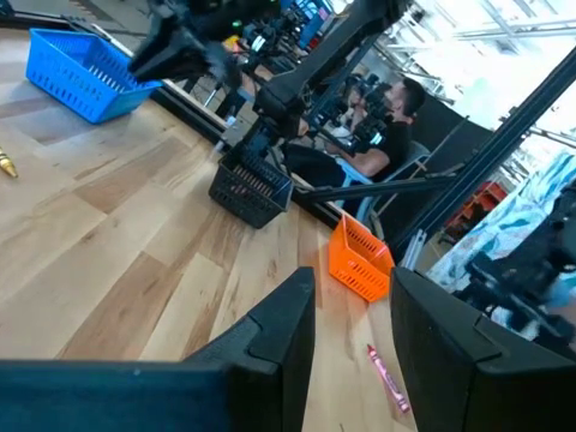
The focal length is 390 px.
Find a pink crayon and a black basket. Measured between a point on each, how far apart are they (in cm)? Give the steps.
Pink crayon: at (382, 371), depth ≈ 48.6 cm
Black basket: at (251, 190), depth ≈ 52.7 cm
Difference in the image plane ≈ 28.7 cm
Depth difference = 52.7 - 48.6 = 4.1 cm
Straight-line distance = √(difference in the image plane² + depth difference²) = √(28.7² + 4.1²) = 29.0 cm
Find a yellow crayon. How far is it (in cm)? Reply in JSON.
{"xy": [5, 163], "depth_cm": 32.4}
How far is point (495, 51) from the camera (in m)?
3.922
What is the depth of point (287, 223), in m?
0.660
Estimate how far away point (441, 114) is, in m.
1.960
